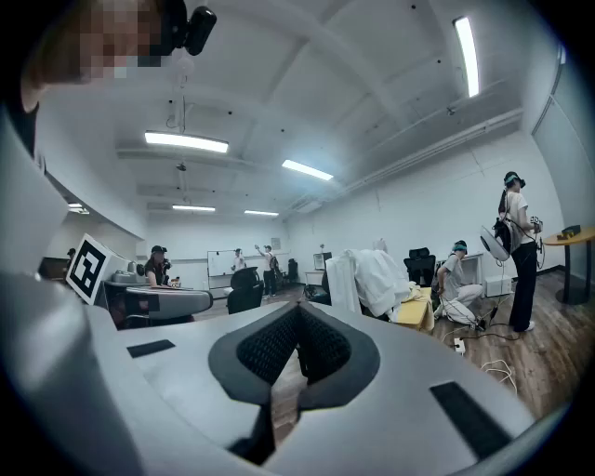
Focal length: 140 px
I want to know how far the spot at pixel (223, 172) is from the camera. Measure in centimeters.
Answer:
Roughly 333.3 cm.
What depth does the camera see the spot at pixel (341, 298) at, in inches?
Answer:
21.4 in from the camera.
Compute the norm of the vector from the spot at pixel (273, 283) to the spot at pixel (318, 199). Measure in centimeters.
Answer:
I get 310.1 cm.
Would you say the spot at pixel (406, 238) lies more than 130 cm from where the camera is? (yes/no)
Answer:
Yes.
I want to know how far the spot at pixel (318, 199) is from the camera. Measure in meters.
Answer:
I'd say 4.384 m.
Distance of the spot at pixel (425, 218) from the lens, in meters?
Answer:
Somewhere near 2.445 m.
